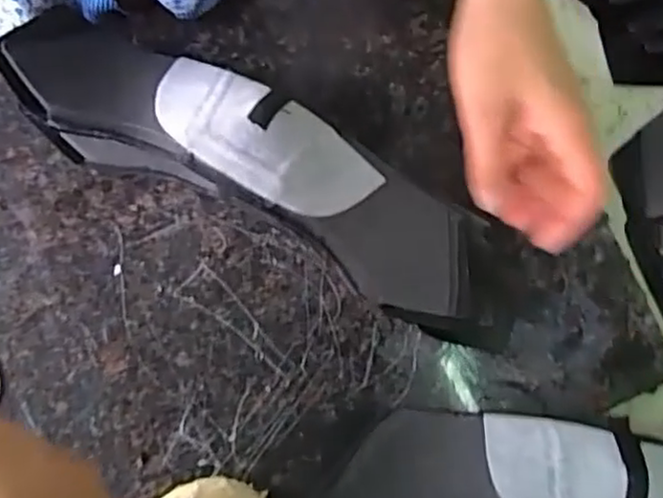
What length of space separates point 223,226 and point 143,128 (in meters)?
0.08

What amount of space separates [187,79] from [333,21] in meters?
0.10

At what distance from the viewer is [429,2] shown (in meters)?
0.45

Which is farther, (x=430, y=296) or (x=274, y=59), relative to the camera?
(x=274, y=59)

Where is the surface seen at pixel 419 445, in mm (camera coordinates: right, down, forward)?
(53, 113, 407)

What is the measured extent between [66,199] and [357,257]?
0.19 meters

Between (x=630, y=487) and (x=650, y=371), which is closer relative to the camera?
(x=630, y=487)

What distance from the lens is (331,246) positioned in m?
0.41

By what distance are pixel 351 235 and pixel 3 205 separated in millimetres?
226

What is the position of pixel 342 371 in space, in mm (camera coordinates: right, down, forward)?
(9, 72, 425)

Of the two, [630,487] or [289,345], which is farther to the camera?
[289,345]

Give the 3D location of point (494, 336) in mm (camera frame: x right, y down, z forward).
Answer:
(99, 52, 411)

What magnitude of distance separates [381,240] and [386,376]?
82 mm

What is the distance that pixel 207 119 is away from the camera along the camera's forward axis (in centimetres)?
42.1

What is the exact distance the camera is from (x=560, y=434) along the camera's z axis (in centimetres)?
38.3

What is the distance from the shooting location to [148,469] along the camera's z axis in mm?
429

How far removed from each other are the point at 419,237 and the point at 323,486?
154mm

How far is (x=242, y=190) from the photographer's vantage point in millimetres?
415

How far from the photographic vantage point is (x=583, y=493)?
36.8cm

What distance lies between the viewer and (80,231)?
1.484ft

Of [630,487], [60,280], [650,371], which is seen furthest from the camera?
[60,280]

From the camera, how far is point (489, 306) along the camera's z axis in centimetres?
40.8

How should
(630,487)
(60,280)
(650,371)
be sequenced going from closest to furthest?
(630,487)
(650,371)
(60,280)
